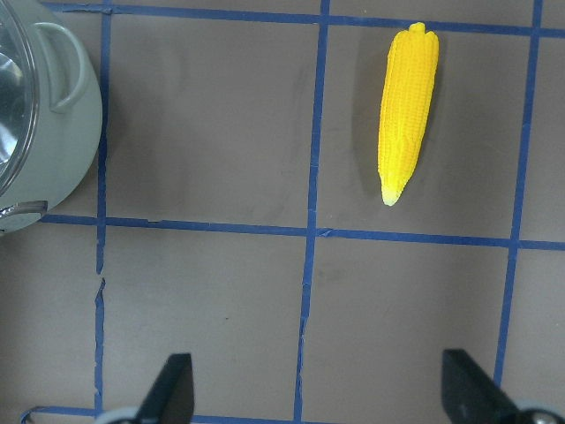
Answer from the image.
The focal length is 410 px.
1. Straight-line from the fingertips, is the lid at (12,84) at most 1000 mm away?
yes
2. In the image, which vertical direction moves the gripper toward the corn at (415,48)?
up
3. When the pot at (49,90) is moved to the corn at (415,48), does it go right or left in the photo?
right
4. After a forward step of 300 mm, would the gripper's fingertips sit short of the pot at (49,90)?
no
